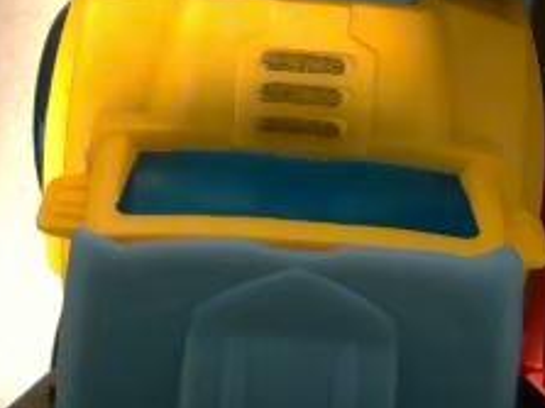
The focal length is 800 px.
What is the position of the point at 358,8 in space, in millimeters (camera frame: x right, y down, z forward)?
(9, -20, 80)

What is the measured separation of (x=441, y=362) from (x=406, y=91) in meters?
0.027

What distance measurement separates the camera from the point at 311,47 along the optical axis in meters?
0.079

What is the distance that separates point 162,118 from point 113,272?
1.8cm

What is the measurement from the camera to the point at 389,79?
0.079 m

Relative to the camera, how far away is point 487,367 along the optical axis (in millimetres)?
69

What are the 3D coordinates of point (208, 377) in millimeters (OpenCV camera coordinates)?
(-5, 15, 69)

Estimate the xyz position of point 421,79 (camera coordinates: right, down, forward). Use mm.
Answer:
(15, -13, 79)

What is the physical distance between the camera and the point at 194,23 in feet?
0.261

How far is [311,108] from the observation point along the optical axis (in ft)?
0.258

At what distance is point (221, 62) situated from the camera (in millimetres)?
79

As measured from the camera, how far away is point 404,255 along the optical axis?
6.8 cm

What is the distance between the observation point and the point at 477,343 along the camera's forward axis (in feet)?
0.227

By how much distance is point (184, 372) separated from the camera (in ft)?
0.226
